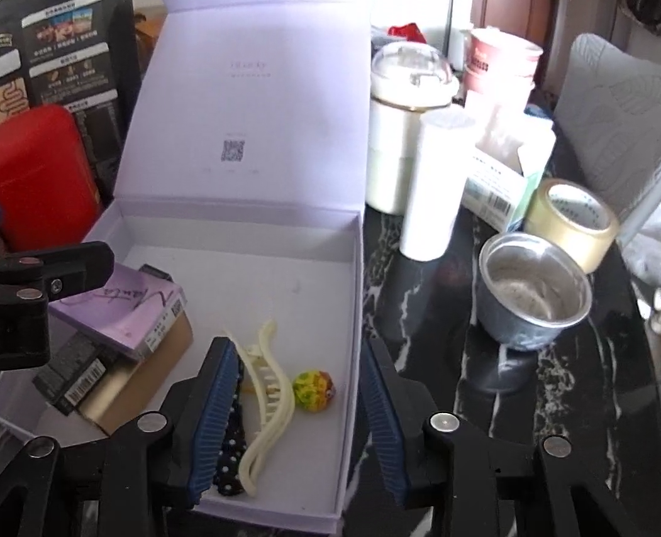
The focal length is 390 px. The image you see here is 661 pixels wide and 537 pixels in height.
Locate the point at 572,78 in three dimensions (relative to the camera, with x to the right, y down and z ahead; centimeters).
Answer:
(50.0, -37.0, 60.2)

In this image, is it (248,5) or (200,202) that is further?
(248,5)

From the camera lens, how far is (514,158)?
1.112 feet

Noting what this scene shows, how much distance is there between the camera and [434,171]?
288 mm

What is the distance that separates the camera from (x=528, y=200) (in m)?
0.36

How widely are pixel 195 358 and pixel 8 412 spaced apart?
0.15 meters

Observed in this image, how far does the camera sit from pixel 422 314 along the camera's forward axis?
307 millimetres

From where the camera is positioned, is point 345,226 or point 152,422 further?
point 345,226

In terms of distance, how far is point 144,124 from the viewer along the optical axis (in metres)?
0.31

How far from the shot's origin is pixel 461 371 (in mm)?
270

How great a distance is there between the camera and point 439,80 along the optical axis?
0.28 metres

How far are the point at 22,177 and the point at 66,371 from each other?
0.499 feet

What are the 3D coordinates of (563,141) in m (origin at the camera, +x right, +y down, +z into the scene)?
(0.427, -0.220, 0.581)

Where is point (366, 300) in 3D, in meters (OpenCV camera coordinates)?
(0.029, 0.026, 0.315)

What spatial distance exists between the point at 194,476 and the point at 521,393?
0.26 meters

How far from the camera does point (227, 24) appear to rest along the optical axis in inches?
12.76

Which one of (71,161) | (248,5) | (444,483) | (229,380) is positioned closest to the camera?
(444,483)

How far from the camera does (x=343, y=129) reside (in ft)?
1.00

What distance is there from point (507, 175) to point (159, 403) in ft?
1.18

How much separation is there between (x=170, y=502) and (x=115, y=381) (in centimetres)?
17.1

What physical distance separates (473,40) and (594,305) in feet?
0.99

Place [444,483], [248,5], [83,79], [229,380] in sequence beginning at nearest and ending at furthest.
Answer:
[444,483] → [229,380] → [83,79] → [248,5]

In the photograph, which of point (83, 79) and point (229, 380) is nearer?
point (229, 380)
